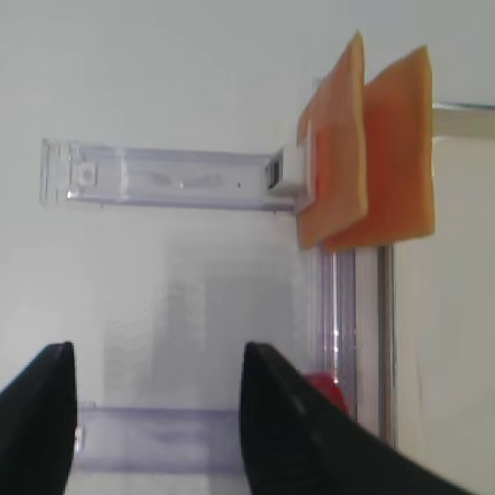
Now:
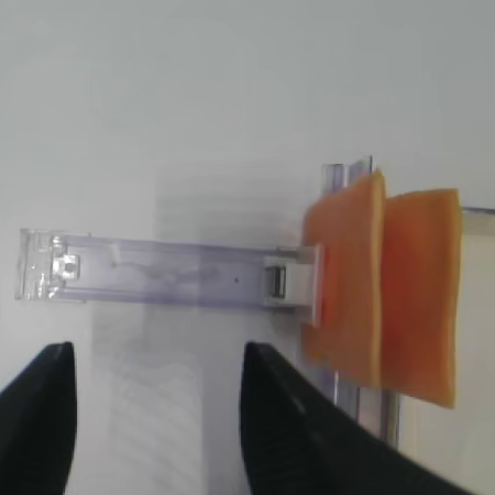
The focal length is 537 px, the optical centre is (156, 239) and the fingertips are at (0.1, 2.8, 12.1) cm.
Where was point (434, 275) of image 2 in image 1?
[411, 126]
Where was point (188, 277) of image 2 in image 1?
[195, 183]
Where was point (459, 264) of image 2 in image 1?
[431, 111]
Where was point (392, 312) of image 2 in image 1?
[377, 173]
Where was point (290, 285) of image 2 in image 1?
[287, 167]
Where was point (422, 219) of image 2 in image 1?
[399, 82]
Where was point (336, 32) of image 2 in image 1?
out of view
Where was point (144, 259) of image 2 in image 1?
[155, 167]
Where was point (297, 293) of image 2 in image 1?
[293, 173]
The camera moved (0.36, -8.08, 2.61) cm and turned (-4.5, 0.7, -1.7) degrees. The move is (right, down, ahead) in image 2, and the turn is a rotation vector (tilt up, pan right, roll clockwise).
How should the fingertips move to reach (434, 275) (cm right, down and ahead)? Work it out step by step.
Same point in image 1: (411, 126)
Lens distortion: small
Corrected for the turn = (411, 126) rotated by (4.5, -0.7, 1.7) degrees = (412, 90)
Disparity in y = 90 - 275 = -185 px
Pixels from centre = 90 - 239 = -149 px
Depth = (focal length * move down - pixels from centre * move ahead) / disparity = (537 * (-8.08) - (-149) * 2.61) / (-185) = (-4338.96 - (-388.89)) / (-185) = -3950.07 / (-185) = 21.4 cm
Right of the camera = (x - centre x) * depth / focal length = (434 - 156) * 21.4 / 537 = 11.1 cm
Down from the camera = (y - centre y) * depth / focal length = (275 - 239) * 21.4 / 537 = 1.4 cm
Offset = (right, down, depth) - fingertips = (11.1, 1.4, 21.4) - (0.1, 2.8, 12.1) = (11.0, -1.4, 9.3) cm
Between the fingers? no
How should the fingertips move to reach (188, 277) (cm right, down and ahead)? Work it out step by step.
Same point in image 1: (195, 183)
Lens distortion: small
Corrected for the turn = (195, 183) rotated by (4.5, -0.7, 1.7) degrees = (191, 141)
Disparity in y = 141 - 277 = -136 px
Pixels from centre = 141 - 239 = -98 px
Depth = (focal length * move down - pixels from centre * move ahead) / disparity = (537 * (-8.08) - (-98) * 2.61) / (-136) = (-4338.96 - (-255.78)) / (-136) = -4083.18 / (-136) = 30.0 cm
Right of the camera = (x - centre x) * depth / focal length = (188 - 156) * 30.0 / 537 = 1.8 cm
Down from the camera = (y - centre y) * depth / focal length = (277 - 239) * 30.0 / 537 = 2.1 cm
Offset = (right, down, depth) - fingertips = (1.8, 2.1, 30.0) - (0.1, 2.8, 12.1) = (1.7, -0.7, 17.9) cm
Between the fingers? no
